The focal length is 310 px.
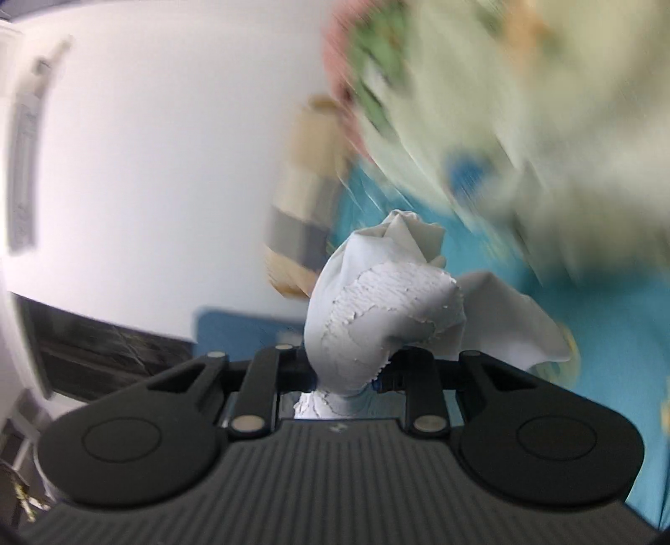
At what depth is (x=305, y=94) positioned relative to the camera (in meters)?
1.175

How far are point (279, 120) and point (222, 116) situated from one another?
0.247 m

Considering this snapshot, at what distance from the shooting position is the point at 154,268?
1.306 m

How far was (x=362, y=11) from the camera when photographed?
29.0cm

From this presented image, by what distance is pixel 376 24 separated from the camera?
0.894ft

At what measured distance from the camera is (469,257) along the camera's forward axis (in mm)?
429

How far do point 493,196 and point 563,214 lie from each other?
80 mm

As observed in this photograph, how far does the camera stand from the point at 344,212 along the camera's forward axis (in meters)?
0.965

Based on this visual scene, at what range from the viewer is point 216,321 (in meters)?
1.449

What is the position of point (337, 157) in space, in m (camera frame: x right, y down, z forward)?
(-0.011, -0.351, 1.014)

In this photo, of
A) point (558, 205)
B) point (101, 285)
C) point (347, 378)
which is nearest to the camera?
point (347, 378)

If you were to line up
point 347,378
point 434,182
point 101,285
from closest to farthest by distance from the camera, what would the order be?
point 347,378, point 434,182, point 101,285

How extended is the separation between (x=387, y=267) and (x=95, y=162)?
1.567 m

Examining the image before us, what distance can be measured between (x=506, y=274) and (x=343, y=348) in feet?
1.092

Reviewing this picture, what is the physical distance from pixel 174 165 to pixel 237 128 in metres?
0.319

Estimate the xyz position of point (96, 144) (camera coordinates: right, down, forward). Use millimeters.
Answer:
(-1118, -532, 1029)

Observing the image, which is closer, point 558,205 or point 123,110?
point 558,205

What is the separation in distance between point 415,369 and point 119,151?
1509 millimetres

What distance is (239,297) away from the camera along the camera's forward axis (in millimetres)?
1453

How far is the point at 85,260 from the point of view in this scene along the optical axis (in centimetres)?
119.3

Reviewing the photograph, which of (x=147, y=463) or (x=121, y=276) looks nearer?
(x=147, y=463)

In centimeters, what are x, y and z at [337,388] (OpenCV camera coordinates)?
(-0.1, 4.1, 9.6)

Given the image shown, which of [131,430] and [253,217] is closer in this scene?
[131,430]
